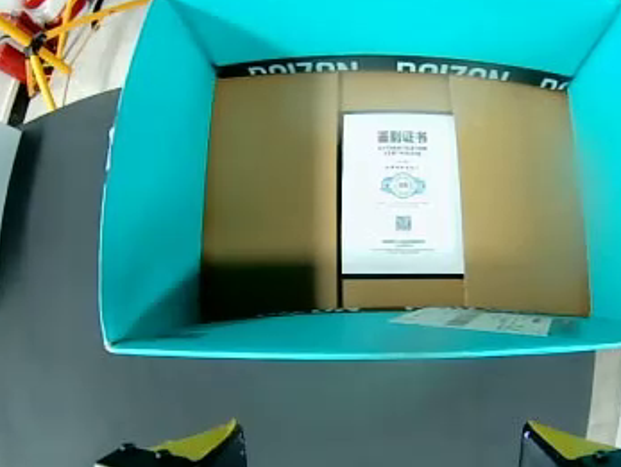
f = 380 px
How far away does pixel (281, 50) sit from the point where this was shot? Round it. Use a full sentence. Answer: The distance from the camera to pixel (281, 50) is 14 inches.
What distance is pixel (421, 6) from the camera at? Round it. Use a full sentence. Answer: Seen from the camera, pixel (421, 6) lies at a depth of 11 inches.
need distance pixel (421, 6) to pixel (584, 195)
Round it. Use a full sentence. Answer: The direct distance between pixel (421, 6) and pixel (584, 195) works out to 9 inches.
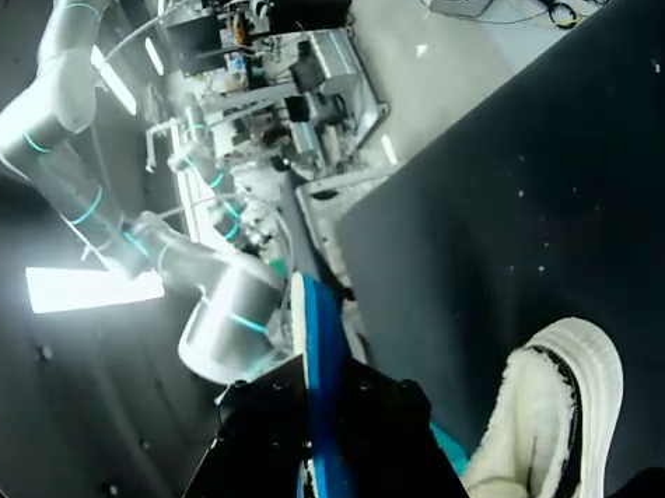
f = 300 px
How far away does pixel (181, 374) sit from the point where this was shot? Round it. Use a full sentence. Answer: The distance from the camera to pixel (181, 374) is 143 inches.
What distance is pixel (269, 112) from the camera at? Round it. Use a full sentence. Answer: Seen from the camera, pixel (269, 112) lies at a depth of 143 inches.
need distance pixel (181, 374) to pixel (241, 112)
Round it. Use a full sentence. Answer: The direct distance between pixel (181, 374) and pixel (241, 112) works out to 144 inches.
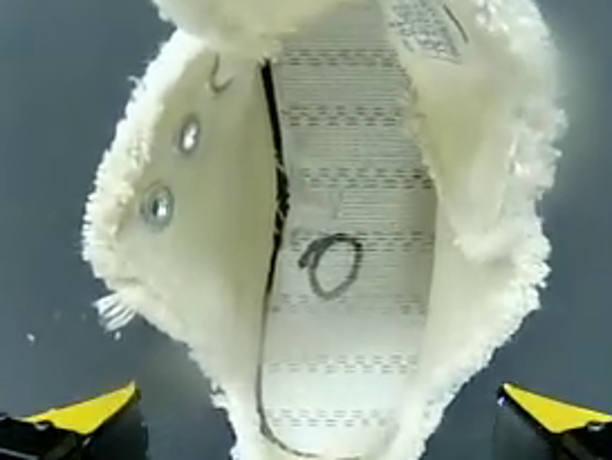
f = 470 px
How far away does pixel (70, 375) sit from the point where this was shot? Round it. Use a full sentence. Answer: The distance from the camera to pixel (70, 375) is 8 inches.
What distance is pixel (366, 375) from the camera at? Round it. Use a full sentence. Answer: Seen from the camera, pixel (366, 375) lies at a depth of 7 inches.
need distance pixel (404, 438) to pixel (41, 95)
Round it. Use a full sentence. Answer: The direct distance between pixel (404, 438) and pixel (41, 95) works out to 8 inches.
